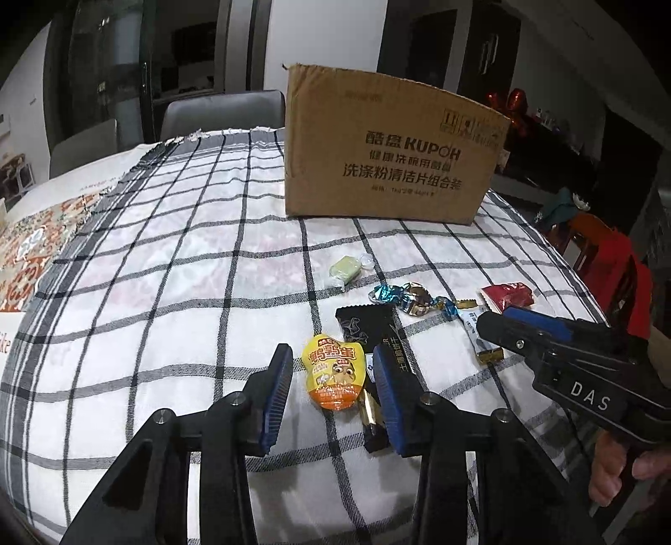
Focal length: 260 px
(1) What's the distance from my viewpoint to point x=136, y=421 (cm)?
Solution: Approximately 10.0 cm
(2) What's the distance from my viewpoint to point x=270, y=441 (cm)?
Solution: Approximately 7.0 cm
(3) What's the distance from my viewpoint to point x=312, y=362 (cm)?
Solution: Approximately 13.5 cm
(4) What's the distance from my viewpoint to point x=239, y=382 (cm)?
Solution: Approximately 13.2 cm
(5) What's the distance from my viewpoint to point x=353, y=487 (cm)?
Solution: Approximately 9.8 cm
